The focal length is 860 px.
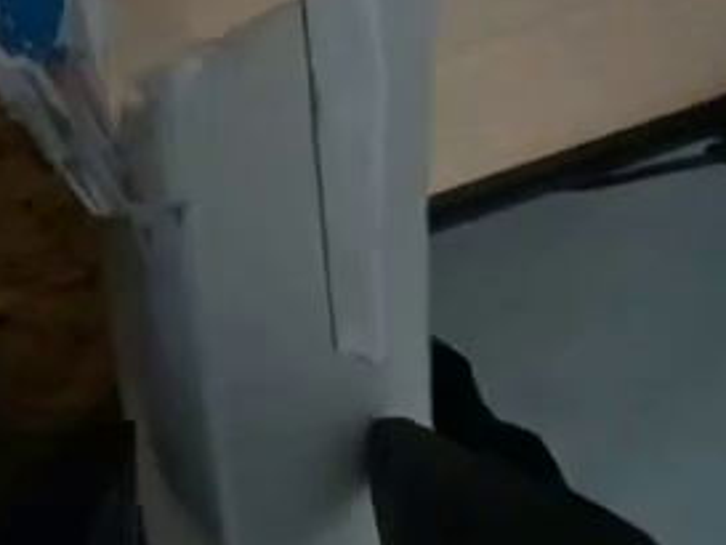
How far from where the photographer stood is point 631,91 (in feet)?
1.464

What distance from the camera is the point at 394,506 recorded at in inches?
3.87

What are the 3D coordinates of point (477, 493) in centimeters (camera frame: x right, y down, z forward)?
(1.0, 2.1, 8.5)

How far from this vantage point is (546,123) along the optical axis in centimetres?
44.0

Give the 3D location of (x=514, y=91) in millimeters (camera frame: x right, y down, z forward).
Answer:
(67, -83, 424)

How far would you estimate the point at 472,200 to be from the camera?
1.476 feet

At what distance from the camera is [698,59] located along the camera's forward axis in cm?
44.9

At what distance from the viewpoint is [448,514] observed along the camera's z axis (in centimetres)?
8.5

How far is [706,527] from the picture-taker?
7.168 feet

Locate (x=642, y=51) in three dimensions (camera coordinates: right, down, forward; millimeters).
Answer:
(126, -102, 437)

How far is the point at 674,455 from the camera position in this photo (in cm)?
201.5

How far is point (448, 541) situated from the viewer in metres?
0.085
